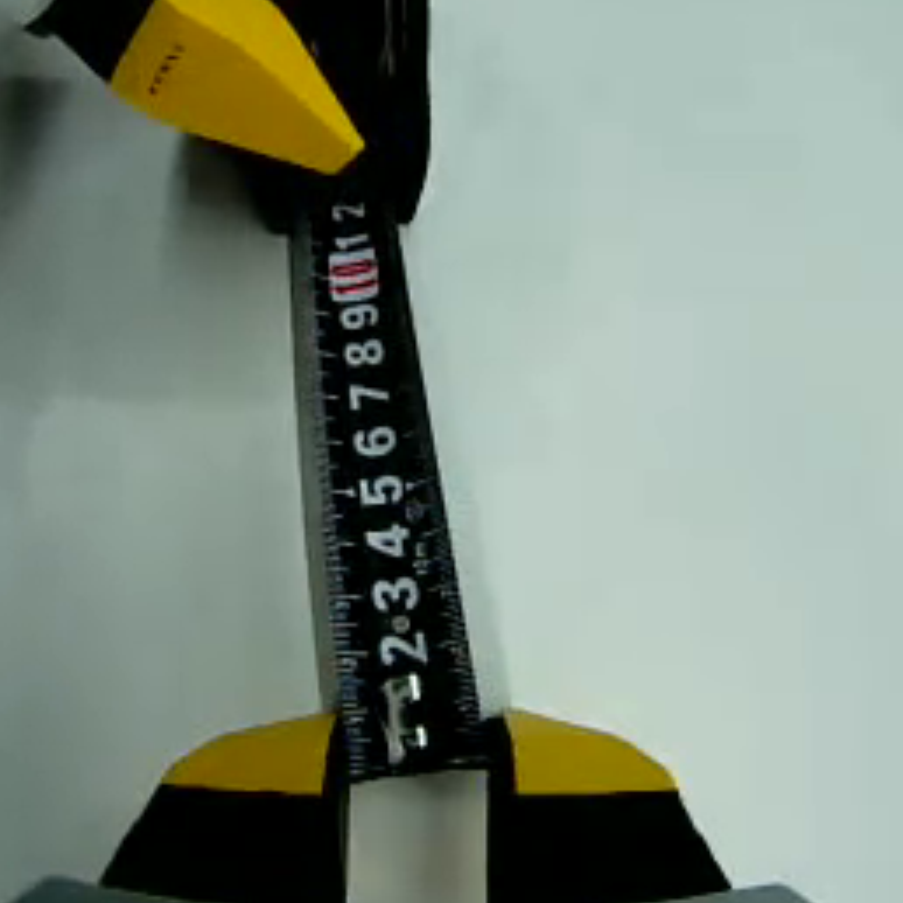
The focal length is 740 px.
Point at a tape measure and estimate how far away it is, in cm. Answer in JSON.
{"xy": [386, 579], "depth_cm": 11.7}
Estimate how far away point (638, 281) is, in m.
0.173
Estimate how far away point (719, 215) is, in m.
0.182
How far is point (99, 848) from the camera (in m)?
0.110
